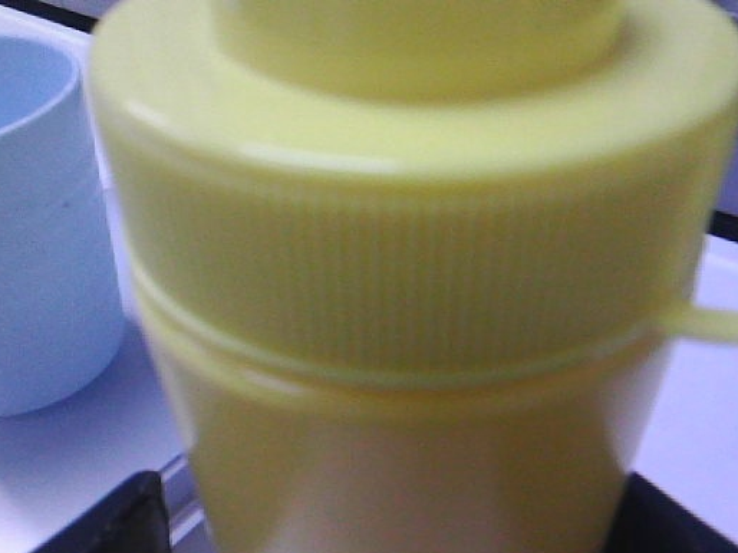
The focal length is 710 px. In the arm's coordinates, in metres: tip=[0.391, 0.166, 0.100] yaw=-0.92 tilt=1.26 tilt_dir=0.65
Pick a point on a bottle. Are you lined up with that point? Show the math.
Bottle: pixel (417, 219)
Where the gripper would land if lowered vertically: (396, 522)
Gap right in the picture ≈ 0.002 m
Gap up in the picture ≈ -0.023 m, ignoring height (the point only appears above the landing spot because of the viewpoint)
Picture right, in the arm's axes = (cos(yaw), sin(yaw)) = (cos(-0.92), sin(-0.92)) = (0.606, -0.796)
Picture up, in the arm's axes = (-sin(yaw), cos(yaw)) = (0.796, 0.606)
Move = gap right × picture right + gap up × picture up = 0.002 × (0.606, -0.796) + (-0.023) × (0.796, 0.606) = (-0.017, -0.016) m
Target = tip + move = (0.391, 0.166) + (-0.017, -0.016) = (0.374, 0.150) m
Distance to move = √((-0.017)² + (-0.016)²) = 0.023 m
Lined up (within 0.02 m)? 0.023 ≥ 0.02, so no
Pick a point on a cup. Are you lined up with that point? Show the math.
Cup: pixel (25, 322)
Where the gripper would land if lowered vertically: (396, 522)
Gap right in the picture ≈ -0.090 m
Gap up in the picture ≈ 0.066 m
Picture right, in the arm's axes = (cos(yaw), sin(yaw)) = (cos(-0.92), sin(-0.92)) = (0.606, -0.796)
Picture up, in the arm's axes = (-sin(yaw), cos(yaw)) = (0.796, 0.606)
Move = gap right × picture right + gap up × picture up = -0.090 × (0.606, -0.796) + 0.066 × (0.796, 0.606) = (-0.002, 0.112) m
Target = tip + move = (0.391, 0.166) + (-0.002, 0.112) = (0.389, 0.278) m
Distance to move = √((-0.002)² + 0.112²) = 0.112 m
Lined up (within 0.02 m)? 0.112 ≥ 0.02, so no
